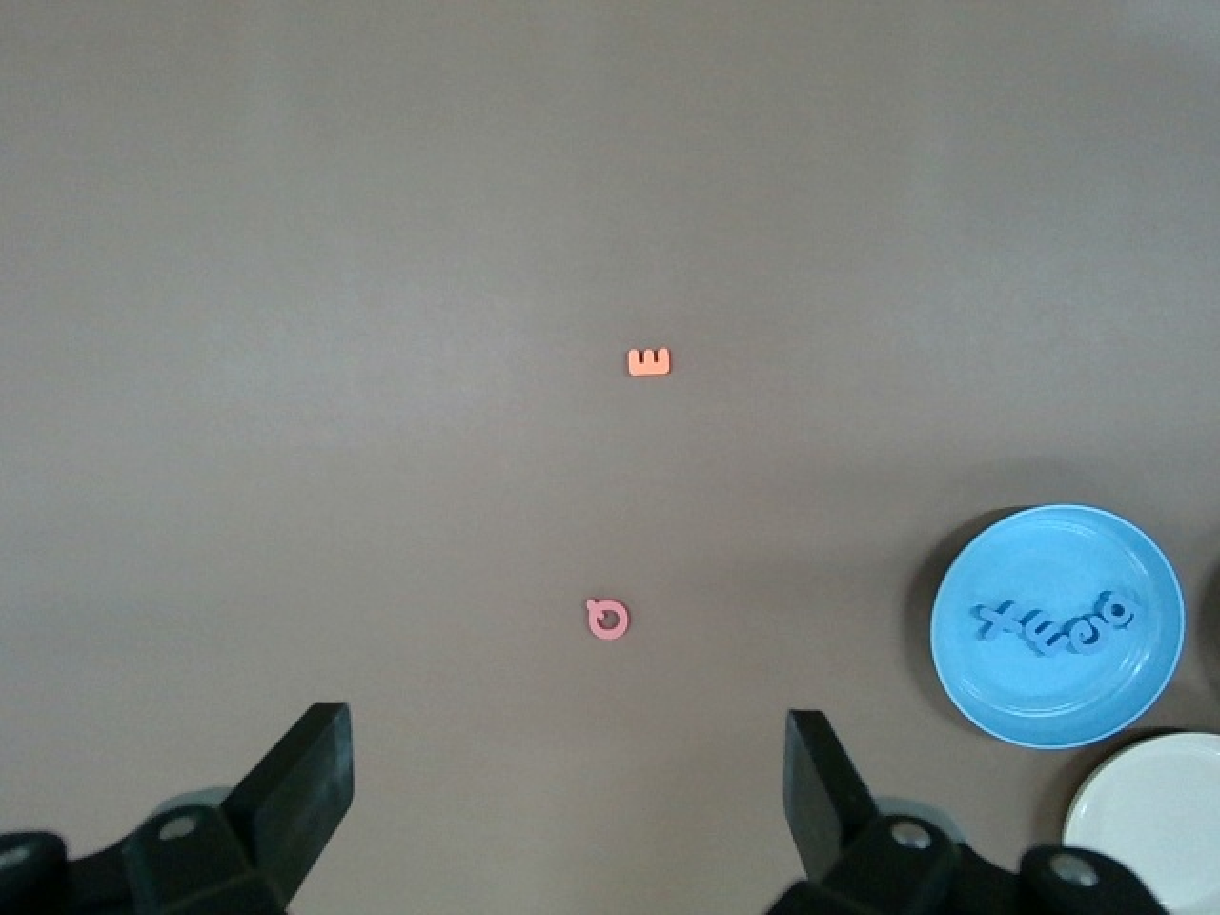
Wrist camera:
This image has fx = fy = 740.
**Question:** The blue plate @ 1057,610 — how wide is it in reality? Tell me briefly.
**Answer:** The real-world width of the blue plate @ 1057,610 is close to 19.8 cm.

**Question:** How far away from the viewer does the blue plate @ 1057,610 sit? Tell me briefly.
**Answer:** The blue plate @ 1057,610 sits 59.8 cm from the camera.

